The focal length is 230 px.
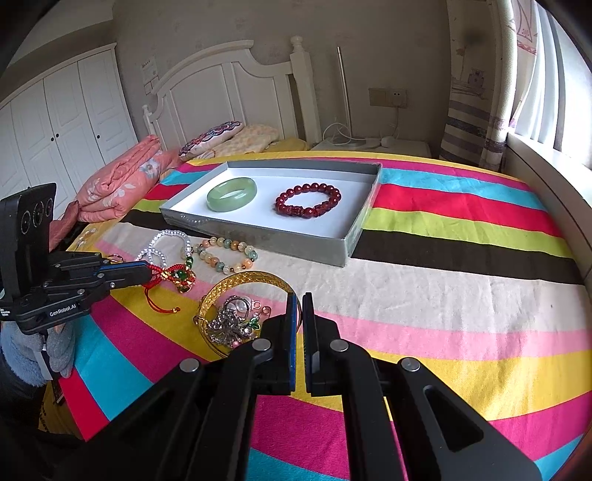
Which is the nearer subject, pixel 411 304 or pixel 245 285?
pixel 411 304

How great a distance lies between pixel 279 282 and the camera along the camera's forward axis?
0.140 metres

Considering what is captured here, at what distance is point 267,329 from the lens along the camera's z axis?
0.094 metres

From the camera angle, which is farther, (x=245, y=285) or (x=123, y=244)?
(x=123, y=244)

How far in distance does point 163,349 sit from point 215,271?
96mm

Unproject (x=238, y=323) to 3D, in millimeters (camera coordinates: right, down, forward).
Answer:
(-44, 59, 159)

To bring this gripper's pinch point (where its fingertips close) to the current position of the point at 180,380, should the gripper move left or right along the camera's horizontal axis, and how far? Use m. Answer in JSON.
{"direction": "left", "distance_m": 0.039}

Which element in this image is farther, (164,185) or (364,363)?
(164,185)

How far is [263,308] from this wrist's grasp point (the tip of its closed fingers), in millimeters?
56

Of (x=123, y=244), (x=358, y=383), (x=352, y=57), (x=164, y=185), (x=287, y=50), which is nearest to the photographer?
(x=358, y=383)

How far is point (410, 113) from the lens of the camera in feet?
2.661

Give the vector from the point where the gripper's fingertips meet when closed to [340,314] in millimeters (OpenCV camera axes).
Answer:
(31, 15, 32)

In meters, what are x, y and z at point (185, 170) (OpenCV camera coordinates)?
(-0.304, -0.201, 0.542)

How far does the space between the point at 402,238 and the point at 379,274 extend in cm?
5.4

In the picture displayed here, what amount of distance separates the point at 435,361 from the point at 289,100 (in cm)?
118.7

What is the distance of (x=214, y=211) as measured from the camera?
12.30 inches

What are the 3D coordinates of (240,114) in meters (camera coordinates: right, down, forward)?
(-0.330, -0.755, 1.136)

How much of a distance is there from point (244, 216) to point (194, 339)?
172mm

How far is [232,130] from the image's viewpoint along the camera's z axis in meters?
1.002

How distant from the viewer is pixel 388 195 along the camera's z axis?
0.273 metres

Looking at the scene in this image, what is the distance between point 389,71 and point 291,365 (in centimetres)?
110.7

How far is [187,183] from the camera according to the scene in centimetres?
46.2

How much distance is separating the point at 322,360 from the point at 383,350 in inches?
3.21

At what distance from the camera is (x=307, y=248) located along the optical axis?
0.199 m

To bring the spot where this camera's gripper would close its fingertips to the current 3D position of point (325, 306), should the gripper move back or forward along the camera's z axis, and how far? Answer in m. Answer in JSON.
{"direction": "forward", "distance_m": 0.041}

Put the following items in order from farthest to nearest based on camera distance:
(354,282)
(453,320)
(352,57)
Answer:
1. (352,57)
2. (354,282)
3. (453,320)

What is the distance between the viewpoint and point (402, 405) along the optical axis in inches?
2.09
